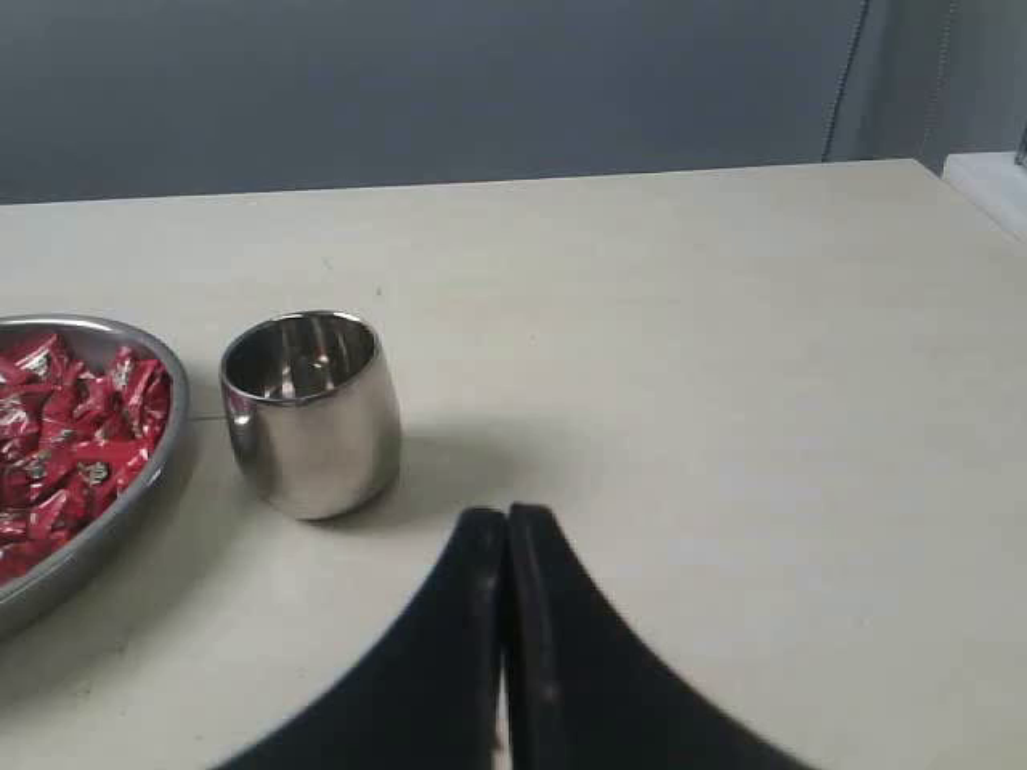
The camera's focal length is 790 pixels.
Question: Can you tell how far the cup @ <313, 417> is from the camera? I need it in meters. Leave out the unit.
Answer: 0.316

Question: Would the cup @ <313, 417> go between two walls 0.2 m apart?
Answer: yep

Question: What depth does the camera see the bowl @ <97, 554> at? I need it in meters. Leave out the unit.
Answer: 0.319

